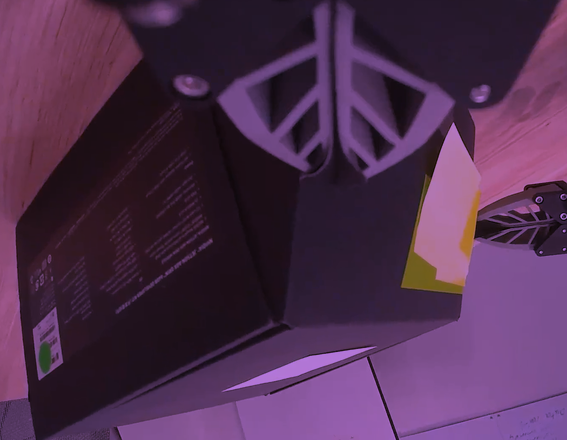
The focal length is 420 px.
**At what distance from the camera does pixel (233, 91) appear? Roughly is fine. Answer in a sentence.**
The range from the camera to pixel (233, 91) is 8cm.

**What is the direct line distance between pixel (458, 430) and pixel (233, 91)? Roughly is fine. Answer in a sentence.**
Pixel (458, 430) and pixel (233, 91) are 228cm apart.

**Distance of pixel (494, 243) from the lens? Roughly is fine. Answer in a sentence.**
Judging by eye, pixel (494, 243) is 31cm from the camera.

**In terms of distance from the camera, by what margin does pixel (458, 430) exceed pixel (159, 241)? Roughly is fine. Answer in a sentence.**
Pixel (458, 430) is more remote from the camera than pixel (159, 241) by 169cm.

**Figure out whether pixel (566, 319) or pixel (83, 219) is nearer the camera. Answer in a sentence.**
In the depth comparison of pixel (83, 219) and pixel (566, 319), the closer one is pixel (83, 219).

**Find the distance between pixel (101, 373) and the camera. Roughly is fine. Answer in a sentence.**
The distance from the camera to pixel (101, 373) is 19cm.

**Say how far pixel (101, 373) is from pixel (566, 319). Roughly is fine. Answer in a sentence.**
The straight-line distance between pixel (101, 373) and pixel (566, 319) is 198cm.

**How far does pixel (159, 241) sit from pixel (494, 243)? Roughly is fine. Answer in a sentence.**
The direct distance between pixel (494, 243) and pixel (159, 241) works out to 26cm.

